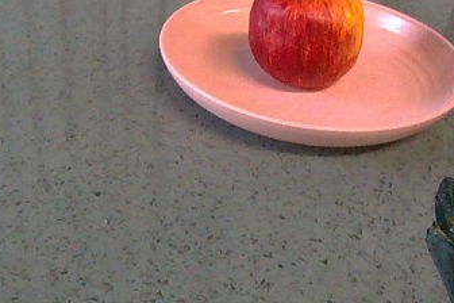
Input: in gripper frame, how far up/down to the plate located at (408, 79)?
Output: down: 4.4 inches
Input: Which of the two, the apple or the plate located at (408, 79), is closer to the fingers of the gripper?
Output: the apple
